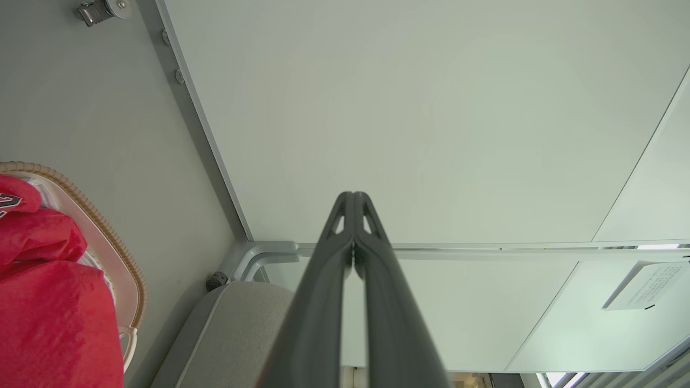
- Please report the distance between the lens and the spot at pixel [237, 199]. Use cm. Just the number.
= 82.9
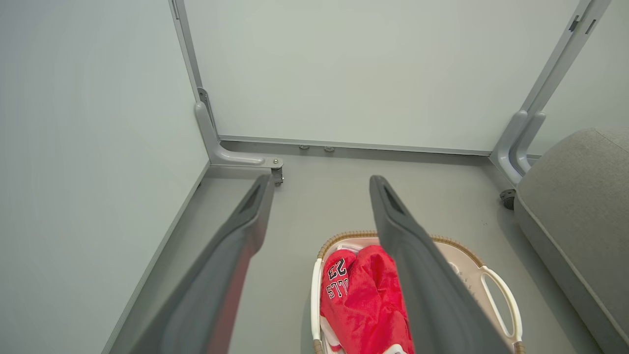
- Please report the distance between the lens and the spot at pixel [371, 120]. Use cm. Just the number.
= 74.3
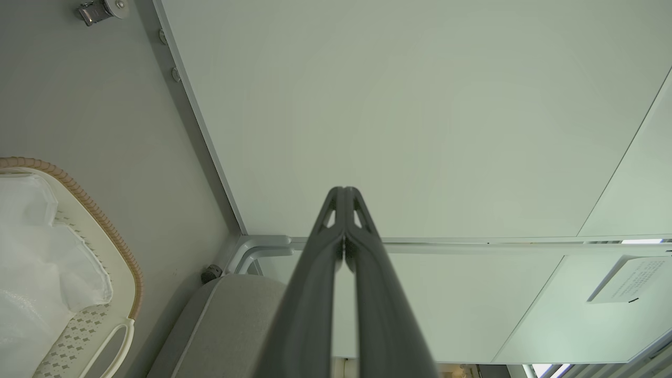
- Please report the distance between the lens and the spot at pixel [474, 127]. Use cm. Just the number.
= 62.1
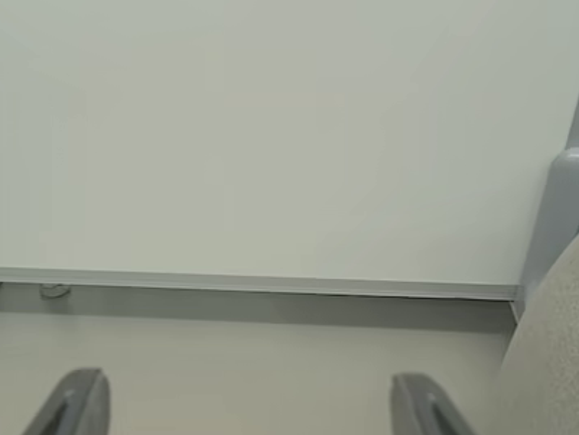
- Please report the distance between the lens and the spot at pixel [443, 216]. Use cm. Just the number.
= 74.6
